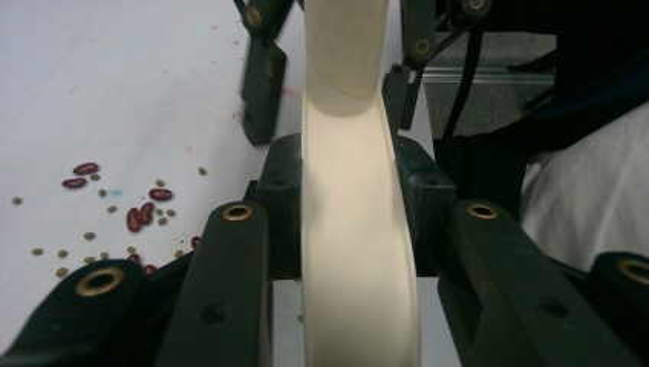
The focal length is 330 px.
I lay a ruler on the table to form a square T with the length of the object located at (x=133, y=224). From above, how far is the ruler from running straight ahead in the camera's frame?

76°

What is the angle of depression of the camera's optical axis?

57°

